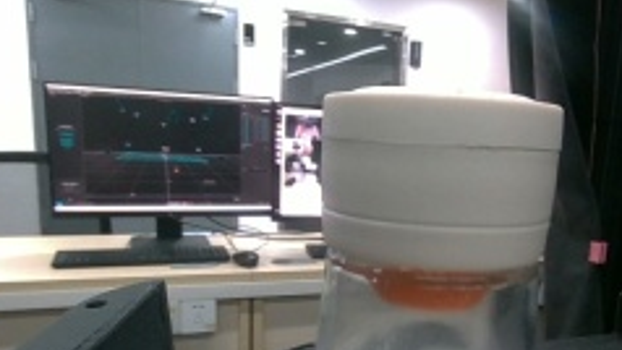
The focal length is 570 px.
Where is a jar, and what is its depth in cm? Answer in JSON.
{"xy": [427, 340], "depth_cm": 12.2}
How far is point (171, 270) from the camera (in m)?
1.389
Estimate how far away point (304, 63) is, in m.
3.118
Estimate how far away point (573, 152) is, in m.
1.468
